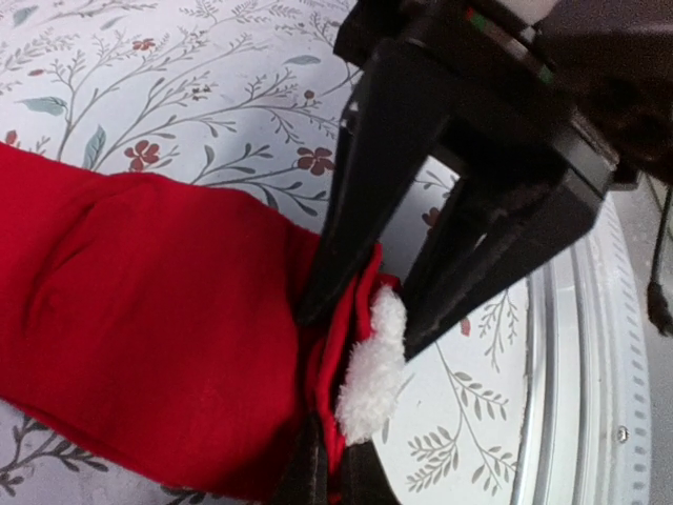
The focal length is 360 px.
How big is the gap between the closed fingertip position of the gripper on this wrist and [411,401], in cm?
3.4

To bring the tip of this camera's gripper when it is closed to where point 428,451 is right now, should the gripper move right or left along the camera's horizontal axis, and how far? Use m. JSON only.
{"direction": "right", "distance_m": 0.032}

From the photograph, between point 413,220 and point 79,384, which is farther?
point 413,220

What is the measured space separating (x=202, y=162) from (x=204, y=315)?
68 millimetres

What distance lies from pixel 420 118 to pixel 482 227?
0.109 ft

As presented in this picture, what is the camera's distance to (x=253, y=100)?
6.36 inches

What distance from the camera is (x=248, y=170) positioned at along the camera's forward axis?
0.14 meters

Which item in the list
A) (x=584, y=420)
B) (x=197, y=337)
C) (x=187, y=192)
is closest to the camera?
(x=197, y=337)

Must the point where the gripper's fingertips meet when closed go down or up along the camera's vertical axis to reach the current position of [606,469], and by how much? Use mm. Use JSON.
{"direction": "down", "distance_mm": 61}

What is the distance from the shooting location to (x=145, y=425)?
73mm

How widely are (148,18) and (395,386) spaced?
0.24 m

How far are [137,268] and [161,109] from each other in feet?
0.28

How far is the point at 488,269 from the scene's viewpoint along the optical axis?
88 mm

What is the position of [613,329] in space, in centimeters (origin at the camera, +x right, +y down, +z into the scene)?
(17.4, 5.1, 17.2)

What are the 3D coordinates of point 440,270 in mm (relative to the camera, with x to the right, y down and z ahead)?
(29, 6, 94)

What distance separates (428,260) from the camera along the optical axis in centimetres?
9.6

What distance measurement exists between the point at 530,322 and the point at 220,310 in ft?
0.46

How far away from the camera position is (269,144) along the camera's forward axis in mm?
150

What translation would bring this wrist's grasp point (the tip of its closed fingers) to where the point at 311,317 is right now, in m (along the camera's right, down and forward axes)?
(-0.006, -0.032, 0.007)

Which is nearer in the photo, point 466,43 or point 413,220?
point 466,43

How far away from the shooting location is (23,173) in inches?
3.67

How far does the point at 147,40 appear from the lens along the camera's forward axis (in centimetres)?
16.2

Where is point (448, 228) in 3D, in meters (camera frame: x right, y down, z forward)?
(0.031, -0.005, 0.093)

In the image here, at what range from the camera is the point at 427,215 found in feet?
0.53

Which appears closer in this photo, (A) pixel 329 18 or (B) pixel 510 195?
(B) pixel 510 195

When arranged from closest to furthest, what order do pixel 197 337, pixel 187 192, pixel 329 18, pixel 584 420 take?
pixel 197 337 → pixel 187 192 → pixel 584 420 → pixel 329 18

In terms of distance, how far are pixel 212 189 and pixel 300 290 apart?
0.04 metres
